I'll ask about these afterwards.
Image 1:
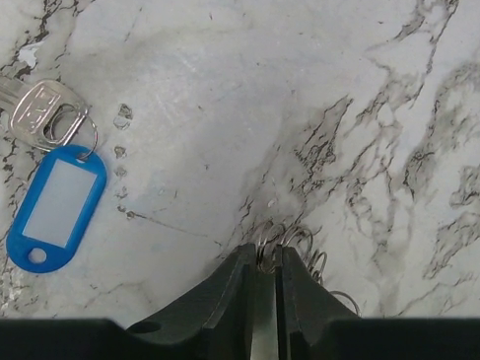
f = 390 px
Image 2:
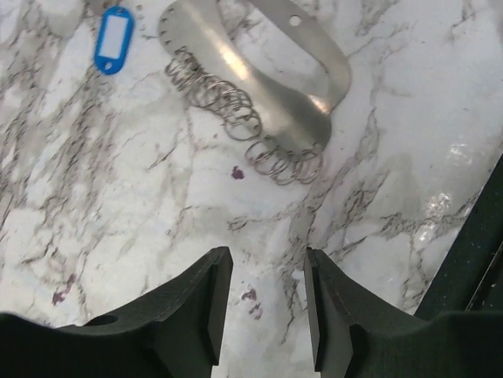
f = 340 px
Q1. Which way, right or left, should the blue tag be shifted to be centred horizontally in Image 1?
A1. Right.

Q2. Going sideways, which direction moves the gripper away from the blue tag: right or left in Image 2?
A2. Right.

